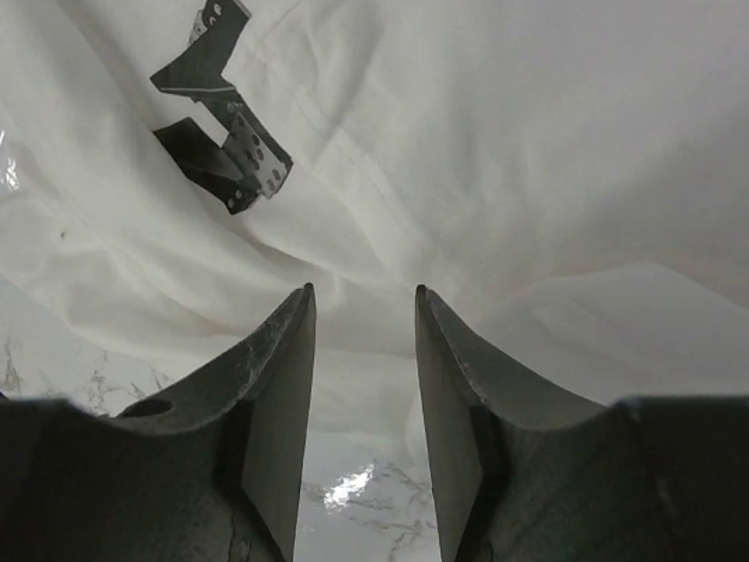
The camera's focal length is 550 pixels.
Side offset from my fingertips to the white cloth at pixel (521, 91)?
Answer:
I'd say 0.047 m to the right.
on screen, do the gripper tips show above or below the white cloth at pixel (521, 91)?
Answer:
The gripper tips appear below the white cloth at pixel (521, 91) in the shot.
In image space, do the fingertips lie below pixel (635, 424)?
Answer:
No.
